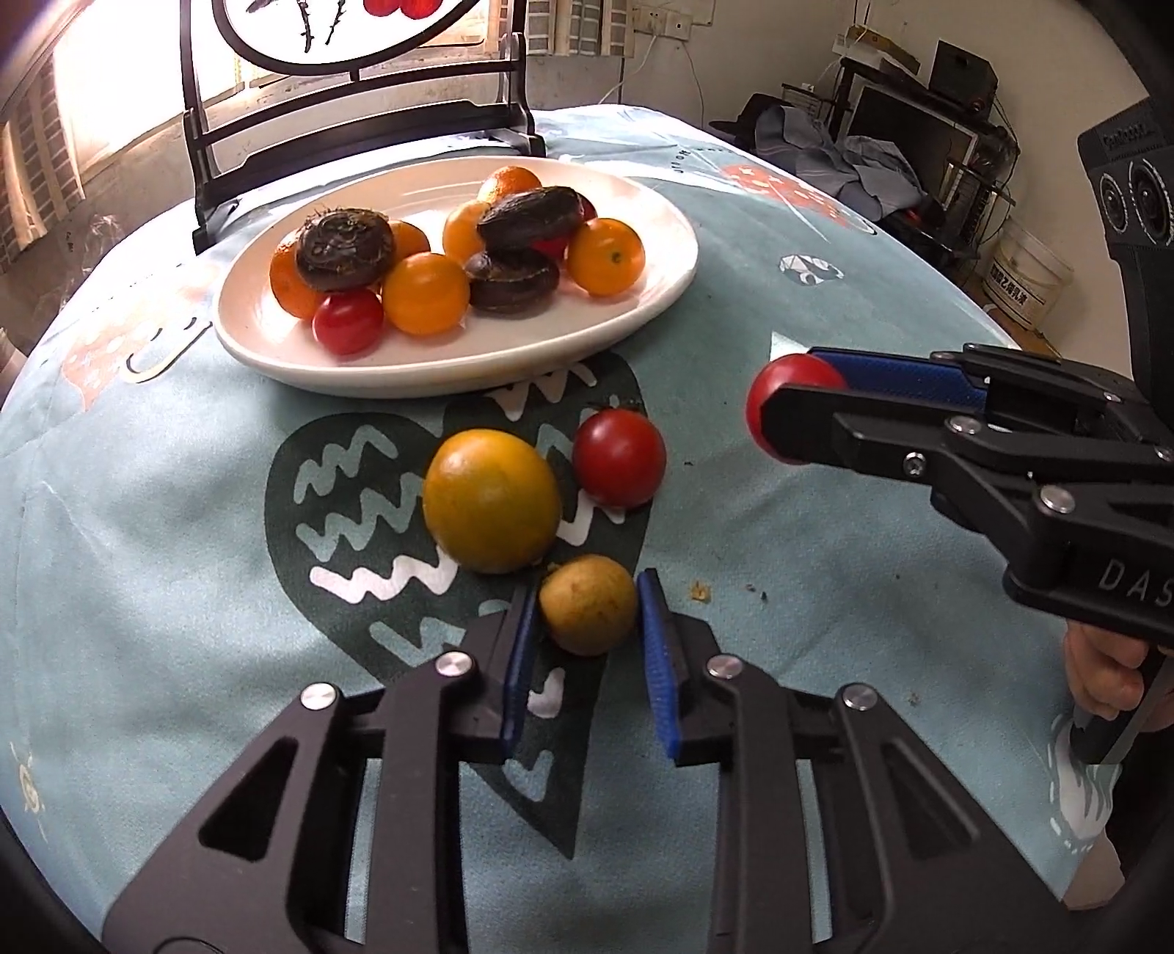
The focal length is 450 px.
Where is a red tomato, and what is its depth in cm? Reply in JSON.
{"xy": [617, 459], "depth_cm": 13.2}
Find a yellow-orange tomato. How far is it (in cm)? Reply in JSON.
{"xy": [605, 256], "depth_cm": 17.8}
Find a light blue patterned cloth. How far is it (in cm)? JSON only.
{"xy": [226, 571], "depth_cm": 11.5}
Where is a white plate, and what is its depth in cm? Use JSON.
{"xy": [283, 346], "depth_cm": 16.4}
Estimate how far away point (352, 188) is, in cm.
24.2
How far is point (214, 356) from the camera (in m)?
0.173
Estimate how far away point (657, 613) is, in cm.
9.9
